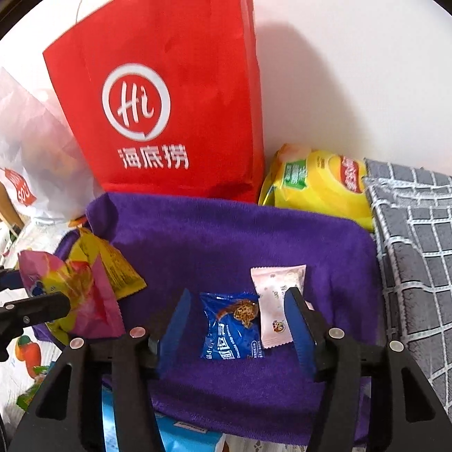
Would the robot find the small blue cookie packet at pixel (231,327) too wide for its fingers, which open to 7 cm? no
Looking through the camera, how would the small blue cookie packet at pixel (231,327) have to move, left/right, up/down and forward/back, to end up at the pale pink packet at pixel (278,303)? right 3.9 cm, then up 1.7 cm, then forward 1.0 cm
